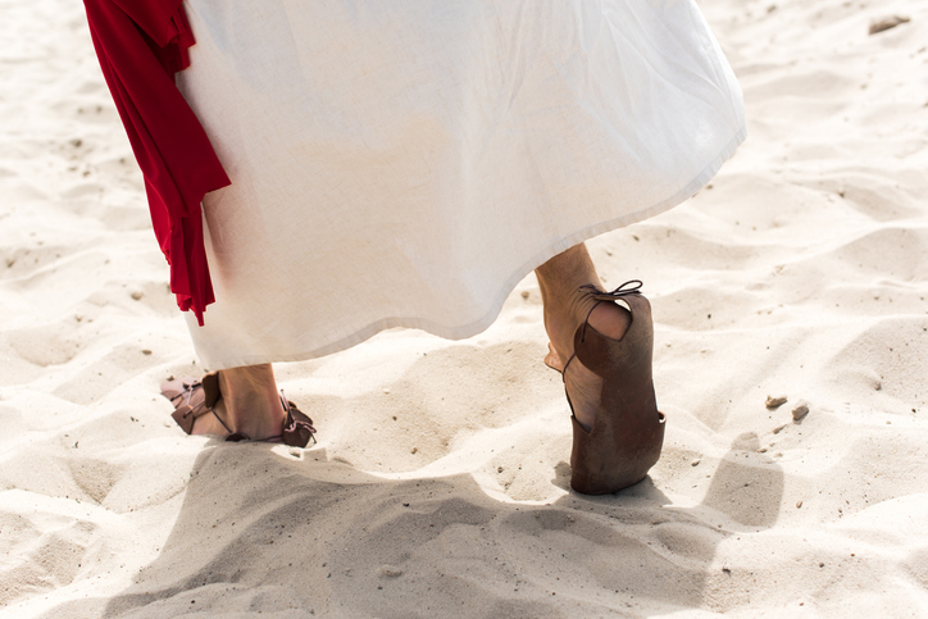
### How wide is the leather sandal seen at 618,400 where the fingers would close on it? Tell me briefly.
Approximately 0.11 metres.

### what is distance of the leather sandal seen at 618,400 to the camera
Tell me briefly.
1.32 metres or so.

